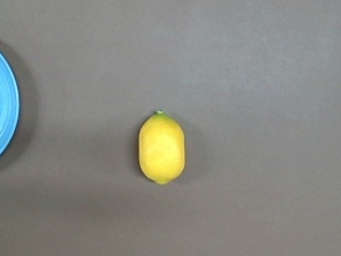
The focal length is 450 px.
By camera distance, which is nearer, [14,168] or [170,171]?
[170,171]

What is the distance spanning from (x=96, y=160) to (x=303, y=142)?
11.06 inches

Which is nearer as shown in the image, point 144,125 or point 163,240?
point 144,125

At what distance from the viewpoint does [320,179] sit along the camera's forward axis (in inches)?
23.83

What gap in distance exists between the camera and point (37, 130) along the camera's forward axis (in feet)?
1.957

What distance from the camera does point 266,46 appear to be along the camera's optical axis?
591mm

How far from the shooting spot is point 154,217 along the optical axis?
607 millimetres

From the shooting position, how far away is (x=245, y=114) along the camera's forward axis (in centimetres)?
59.8

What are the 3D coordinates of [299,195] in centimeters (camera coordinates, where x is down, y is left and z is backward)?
(9.2, -17.6, -60.7)

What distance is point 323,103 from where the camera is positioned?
1.960ft

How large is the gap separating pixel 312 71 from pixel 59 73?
0.338 meters

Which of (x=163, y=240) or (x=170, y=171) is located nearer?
(x=170, y=171)

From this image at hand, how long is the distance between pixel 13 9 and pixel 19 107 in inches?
5.09

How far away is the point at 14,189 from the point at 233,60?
1.115ft

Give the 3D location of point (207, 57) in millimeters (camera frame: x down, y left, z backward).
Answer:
(-94, -50, -591)

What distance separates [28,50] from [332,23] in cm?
40.5

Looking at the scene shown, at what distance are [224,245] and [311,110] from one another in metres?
0.219

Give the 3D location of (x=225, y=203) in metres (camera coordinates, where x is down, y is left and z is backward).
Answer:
(0.103, -0.075, -0.607)

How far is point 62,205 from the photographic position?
0.604m

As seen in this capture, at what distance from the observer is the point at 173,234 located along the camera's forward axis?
609 mm

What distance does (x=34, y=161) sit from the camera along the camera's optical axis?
23.61 inches
